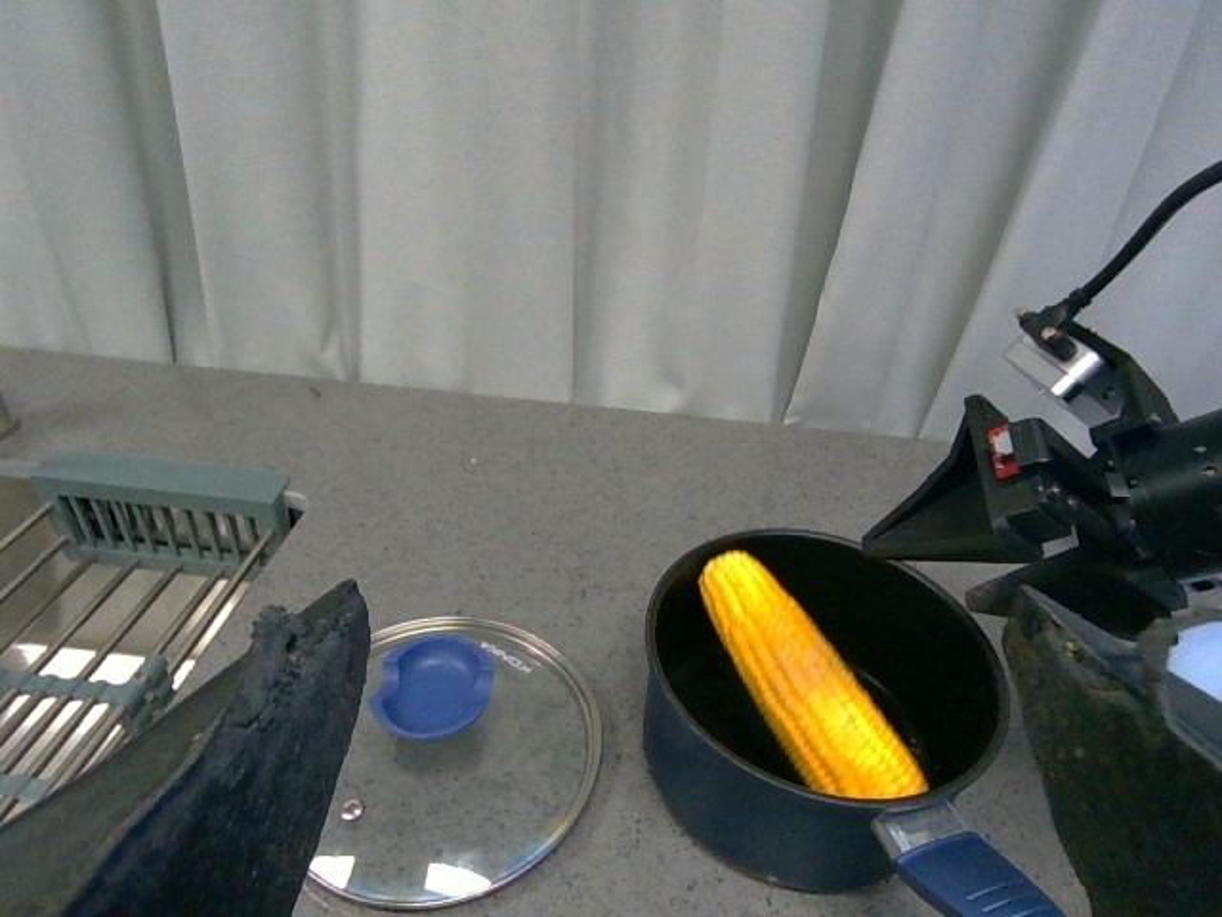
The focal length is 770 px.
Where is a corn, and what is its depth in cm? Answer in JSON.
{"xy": [825, 721], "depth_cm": 34.5}
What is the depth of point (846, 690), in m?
0.358
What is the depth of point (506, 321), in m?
0.669
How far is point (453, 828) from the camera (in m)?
0.361
